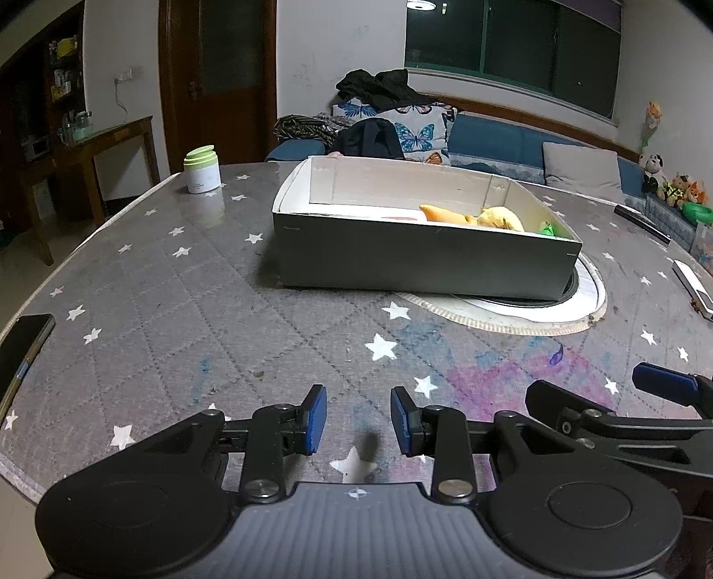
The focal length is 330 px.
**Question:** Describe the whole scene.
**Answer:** A black gripper with blue-tipped fingers faces a grey cover patterned with white stars. A long box with yellow and green items inside sits ahead, with a white container nearby. Behind it are a blue sofa with cushions, some plush toys, a wooden door and a dark window.

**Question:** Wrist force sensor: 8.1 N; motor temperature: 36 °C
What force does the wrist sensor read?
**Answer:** 8.1 N

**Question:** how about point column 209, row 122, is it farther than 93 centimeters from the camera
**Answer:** Yes

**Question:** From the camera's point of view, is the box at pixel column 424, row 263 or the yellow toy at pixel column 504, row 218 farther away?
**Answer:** The yellow toy

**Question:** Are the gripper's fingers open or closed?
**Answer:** The gripper's fingers are open.

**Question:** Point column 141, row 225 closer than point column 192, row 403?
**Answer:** No

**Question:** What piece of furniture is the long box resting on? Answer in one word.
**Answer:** Table

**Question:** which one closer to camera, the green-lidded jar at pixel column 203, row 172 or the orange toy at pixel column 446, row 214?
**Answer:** The orange toy

